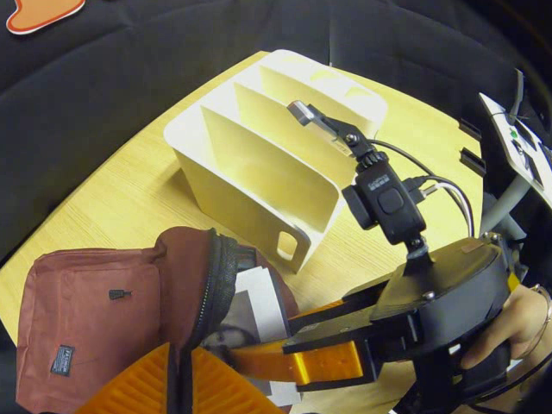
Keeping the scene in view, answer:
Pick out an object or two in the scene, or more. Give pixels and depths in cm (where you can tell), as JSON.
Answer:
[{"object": "tabletop", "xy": [137, 199], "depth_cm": 50.0}, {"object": "schoolbag", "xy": [103, 316]}]

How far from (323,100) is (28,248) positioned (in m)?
0.712

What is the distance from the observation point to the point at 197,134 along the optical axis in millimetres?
415

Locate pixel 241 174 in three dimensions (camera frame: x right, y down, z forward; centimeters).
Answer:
(-6.1, -6.6, 49.7)

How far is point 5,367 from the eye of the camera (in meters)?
0.254

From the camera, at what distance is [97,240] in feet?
1.460

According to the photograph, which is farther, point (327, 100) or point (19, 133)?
point (327, 100)

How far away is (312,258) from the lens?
1.465 ft

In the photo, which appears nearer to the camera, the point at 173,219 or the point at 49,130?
the point at 49,130

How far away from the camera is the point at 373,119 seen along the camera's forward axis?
1.562 feet

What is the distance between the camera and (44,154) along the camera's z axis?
334 millimetres

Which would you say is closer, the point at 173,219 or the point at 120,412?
the point at 120,412

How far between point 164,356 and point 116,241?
16.56 inches

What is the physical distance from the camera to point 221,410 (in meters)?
0.076

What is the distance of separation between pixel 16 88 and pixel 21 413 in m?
0.737

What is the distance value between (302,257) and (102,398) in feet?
1.023

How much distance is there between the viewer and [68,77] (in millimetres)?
280

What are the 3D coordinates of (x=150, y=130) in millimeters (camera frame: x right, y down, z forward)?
(-289, -222, 603)
